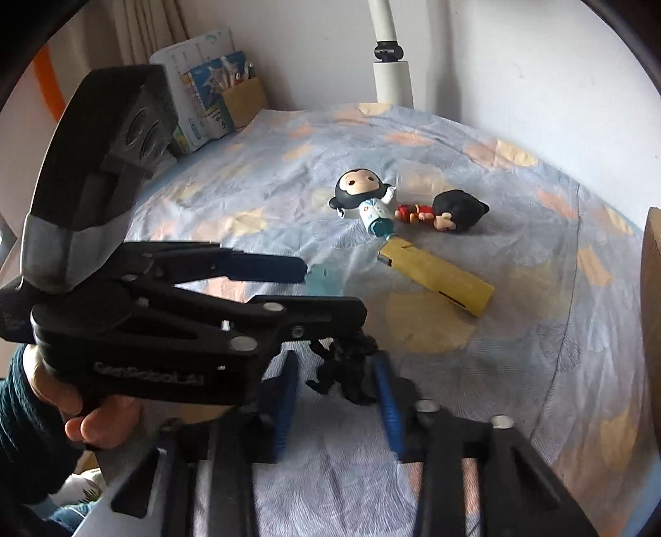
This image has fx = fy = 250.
Give me the depth of the spot at pixel (x=446, y=130).
Answer:
235 mm
Please determine how far apart the spot at pixel (x=433, y=203) and the spot at pixel (x=296, y=110) are.
Answer:
472 mm
Is the distance from the camera to the spot at pixel (x=445, y=420) smaller than the distance from the camera to the spot at pixel (x=136, y=257)?
Answer:
yep
Guess how far the spot at pixel (x=433, y=203) is from the lens.
Answer:
173 mm
Who's farther from the camera here, the spot at pixel (x=296, y=110) or the spot at pixel (x=456, y=89)?
Answer:
the spot at pixel (x=296, y=110)
What distance is the spot at pixel (x=509, y=395) from the camera at?
Answer:
104 mm
